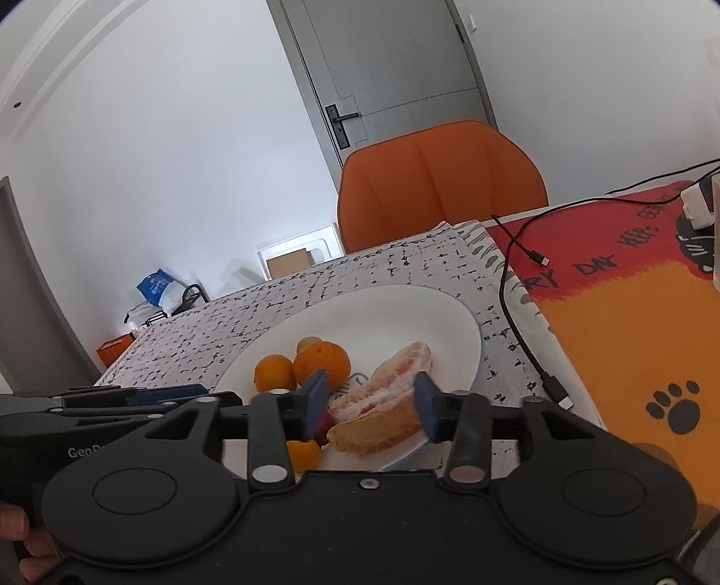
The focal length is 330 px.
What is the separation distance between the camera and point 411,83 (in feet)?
4.63

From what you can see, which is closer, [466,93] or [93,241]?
[466,93]

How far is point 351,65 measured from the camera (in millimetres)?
1372

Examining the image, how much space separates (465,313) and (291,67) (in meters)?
1.70

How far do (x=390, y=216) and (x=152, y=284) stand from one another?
172.6 cm

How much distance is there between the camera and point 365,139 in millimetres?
1547

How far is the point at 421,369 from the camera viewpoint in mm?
218

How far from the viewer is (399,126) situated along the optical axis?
59.61 inches

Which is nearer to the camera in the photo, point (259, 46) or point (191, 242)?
point (259, 46)

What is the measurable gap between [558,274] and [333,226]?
60.37 inches

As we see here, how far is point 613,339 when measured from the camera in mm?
204

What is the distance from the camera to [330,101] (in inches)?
57.46

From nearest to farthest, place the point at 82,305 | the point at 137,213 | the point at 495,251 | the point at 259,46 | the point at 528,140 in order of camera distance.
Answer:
the point at 495,251
the point at 528,140
the point at 259,46
the point at 137,213
the point at 82,305

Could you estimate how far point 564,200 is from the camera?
1082 mm

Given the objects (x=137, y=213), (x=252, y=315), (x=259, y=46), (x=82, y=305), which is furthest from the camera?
(x=82, y=305)

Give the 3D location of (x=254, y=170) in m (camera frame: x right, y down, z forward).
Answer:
(-0.620, -0.679, 1.639)

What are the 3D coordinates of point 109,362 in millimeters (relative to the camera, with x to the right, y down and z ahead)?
(-2118, 530, 2093)

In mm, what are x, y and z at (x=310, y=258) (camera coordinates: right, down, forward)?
(-322, -208, 1815)

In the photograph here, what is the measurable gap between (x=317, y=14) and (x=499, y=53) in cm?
92.7

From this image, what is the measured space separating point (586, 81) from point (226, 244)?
74.62 inches

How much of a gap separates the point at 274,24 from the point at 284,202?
1.01 meters

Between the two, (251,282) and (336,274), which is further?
(251,282)

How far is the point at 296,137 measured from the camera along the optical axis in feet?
5.12
